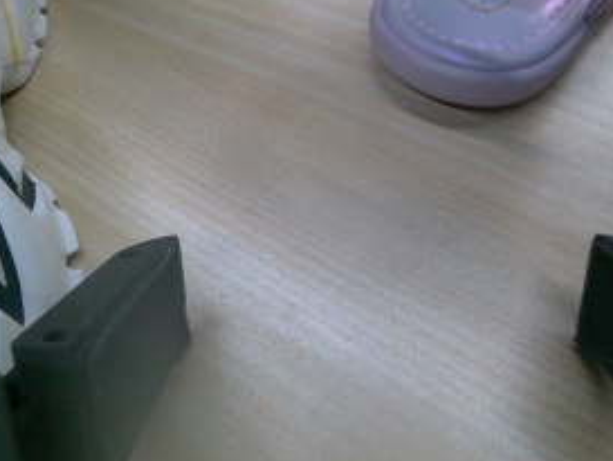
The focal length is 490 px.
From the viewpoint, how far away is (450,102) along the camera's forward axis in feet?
0.43

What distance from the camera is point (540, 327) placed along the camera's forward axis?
100 mm

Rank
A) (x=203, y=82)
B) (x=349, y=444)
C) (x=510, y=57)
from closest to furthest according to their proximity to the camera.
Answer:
(x=349, y=444)
(x=510, y=57)
(x=203, y=82)

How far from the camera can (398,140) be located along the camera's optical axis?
0.413 feet

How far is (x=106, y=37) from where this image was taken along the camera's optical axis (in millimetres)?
152

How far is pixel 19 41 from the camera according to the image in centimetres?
13.8

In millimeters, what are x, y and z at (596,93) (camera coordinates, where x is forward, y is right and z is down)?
(129, 80, -38)

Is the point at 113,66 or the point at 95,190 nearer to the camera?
the point at 95,190

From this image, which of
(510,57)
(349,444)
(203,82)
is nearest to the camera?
(349,444)

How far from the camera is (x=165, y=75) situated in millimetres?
143

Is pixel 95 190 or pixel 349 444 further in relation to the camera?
pixel 95 190

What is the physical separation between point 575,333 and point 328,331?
52mm

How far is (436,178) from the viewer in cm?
11.9

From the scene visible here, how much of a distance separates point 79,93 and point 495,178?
0.12 meters

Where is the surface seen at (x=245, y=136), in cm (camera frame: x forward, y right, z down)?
(13.0, -1.6, -2.5)

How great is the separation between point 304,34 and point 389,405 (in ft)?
0.35

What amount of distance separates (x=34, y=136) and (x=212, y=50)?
54mm

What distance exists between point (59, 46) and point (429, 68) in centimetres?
11.1

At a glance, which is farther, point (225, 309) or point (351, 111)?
point (351, 111)

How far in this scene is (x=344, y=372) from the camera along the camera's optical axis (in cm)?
9.9

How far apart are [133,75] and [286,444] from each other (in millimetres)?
109

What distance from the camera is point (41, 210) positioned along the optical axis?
11.4 centimetres

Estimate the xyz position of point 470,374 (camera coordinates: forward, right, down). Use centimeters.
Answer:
(9.7, 3.3, 2.9)
